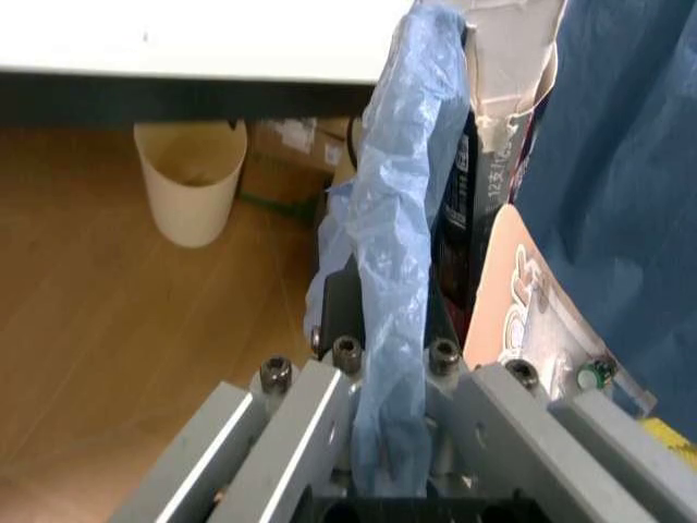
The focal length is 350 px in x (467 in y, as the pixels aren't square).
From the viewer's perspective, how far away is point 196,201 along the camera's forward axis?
0.75 m

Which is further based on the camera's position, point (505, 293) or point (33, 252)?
point (33, 252)

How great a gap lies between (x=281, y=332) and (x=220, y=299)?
167 mm

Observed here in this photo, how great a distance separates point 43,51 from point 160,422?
0.75 meters

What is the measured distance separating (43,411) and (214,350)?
0.32m

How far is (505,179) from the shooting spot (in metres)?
0.11

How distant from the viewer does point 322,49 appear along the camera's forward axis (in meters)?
0.20

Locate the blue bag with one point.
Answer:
[398, 271]

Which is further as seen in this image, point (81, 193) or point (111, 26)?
point (81, 193)

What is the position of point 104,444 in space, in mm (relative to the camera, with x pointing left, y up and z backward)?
(485, -274, -705)

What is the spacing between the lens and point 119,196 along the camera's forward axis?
87.3 cm

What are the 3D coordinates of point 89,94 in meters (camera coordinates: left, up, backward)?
(0.113, 0.055, -0.154)

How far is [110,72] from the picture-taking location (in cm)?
14.9

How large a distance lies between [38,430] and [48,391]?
0.06 metres

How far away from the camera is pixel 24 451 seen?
0.66 meters

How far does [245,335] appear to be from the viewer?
0.89 meters

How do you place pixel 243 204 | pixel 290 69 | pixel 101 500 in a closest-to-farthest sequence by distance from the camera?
pixel 290 69
pixel 101 500
pixel 243 204

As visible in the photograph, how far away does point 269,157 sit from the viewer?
872mm

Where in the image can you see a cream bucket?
(191, 181)
